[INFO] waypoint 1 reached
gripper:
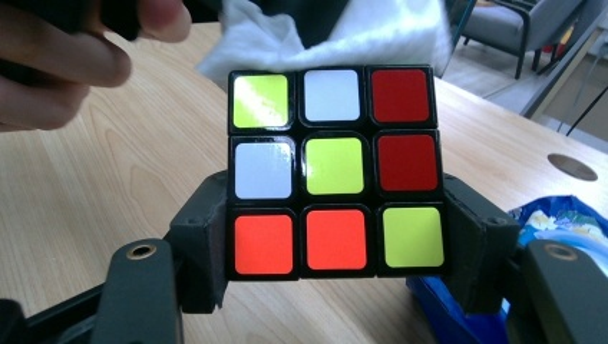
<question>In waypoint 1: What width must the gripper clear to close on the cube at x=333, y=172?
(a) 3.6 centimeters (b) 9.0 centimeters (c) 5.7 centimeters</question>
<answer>c</answer>
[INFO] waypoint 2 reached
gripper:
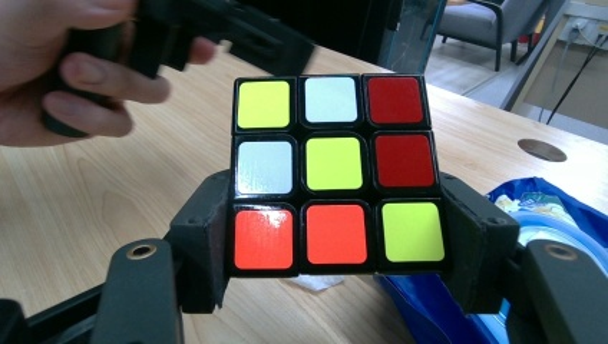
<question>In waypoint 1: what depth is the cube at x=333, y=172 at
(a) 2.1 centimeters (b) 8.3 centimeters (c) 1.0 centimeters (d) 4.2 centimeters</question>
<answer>b</answer>
